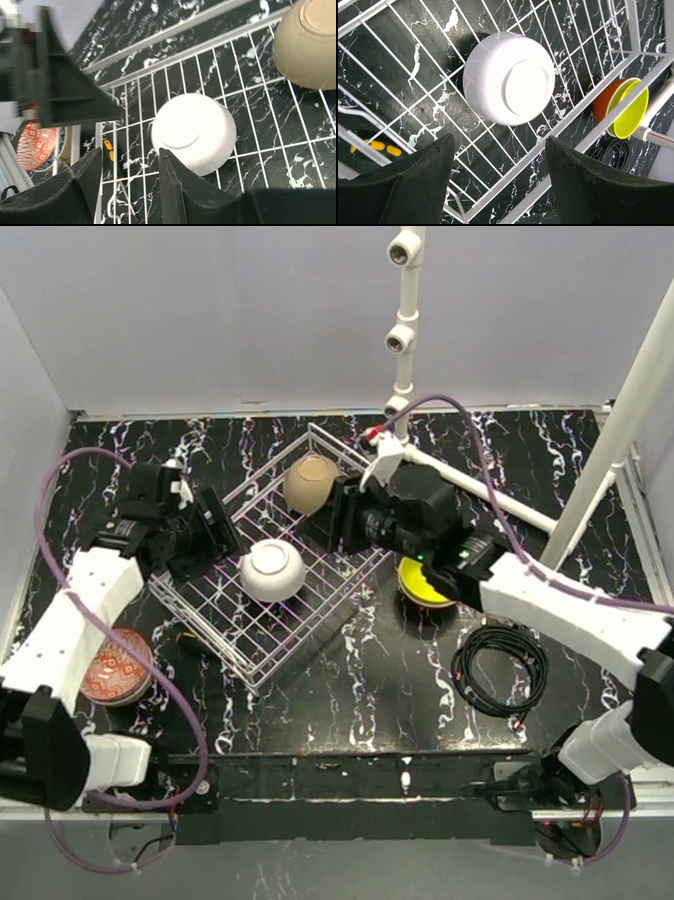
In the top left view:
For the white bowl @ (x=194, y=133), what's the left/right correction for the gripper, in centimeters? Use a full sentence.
For the fingers to line up with the white bowl @ (x=194, y=133), the hand should shift 6.9cm right.
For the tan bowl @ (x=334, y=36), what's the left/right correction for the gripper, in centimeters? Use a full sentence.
For the fingers to line up with the tan bowl @ (x=334, y=36), the hand should shift 19.2cm right.
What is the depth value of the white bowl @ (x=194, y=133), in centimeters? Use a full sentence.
Along the camera's viewing axis, the white bowl @ (x=194, y=133) is 28.9cm out.
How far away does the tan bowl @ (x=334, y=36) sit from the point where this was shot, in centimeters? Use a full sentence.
The distance between the lens and the tan bowl @ (x=334, y=36) is 23.2cm.
